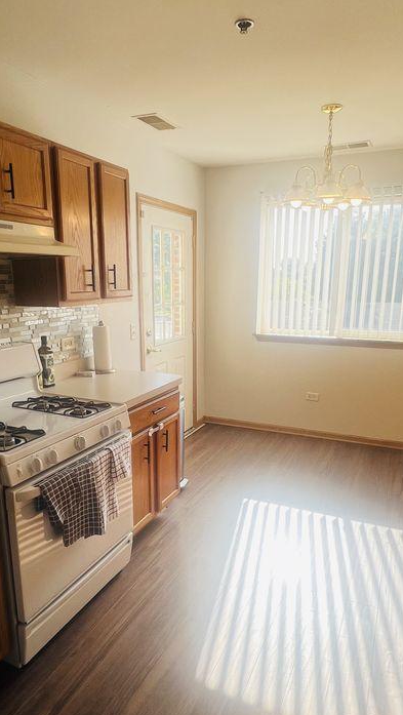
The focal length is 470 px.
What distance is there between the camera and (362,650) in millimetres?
2010

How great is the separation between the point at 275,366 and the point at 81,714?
3.67 m

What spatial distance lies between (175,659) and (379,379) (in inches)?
129

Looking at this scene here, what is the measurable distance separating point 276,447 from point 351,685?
2.74 metres

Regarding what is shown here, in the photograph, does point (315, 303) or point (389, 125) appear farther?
point (315, 303)

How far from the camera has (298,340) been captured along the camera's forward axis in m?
4.75

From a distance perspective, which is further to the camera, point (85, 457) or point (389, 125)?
point (389, 125)

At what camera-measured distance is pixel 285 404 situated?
16.2 ft

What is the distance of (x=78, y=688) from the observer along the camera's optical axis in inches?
71.0

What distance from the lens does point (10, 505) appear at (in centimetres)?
175

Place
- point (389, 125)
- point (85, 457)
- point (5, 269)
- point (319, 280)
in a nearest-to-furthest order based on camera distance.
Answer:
point (85, 457)
point (5, 269)
point (389, 125)
point (319, 280)

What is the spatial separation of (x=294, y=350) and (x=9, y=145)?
329 centimetres

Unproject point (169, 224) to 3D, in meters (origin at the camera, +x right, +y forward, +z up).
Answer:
(-0.29, 4.29, 1.17)

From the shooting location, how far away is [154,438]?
289 centimetres

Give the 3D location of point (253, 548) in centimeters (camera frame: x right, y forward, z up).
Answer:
(32, 280, -117)

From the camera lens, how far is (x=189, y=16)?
6.79ft

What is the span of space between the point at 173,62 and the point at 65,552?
8.03 feet

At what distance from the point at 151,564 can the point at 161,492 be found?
51 cm

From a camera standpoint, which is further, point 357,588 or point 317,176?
point 317,176

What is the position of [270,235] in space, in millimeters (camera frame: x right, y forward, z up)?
(684, 4797, 1198)

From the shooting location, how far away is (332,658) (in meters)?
1.97

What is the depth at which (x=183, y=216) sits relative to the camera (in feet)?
14.9

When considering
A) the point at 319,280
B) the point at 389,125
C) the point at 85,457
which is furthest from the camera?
the point at 319,280
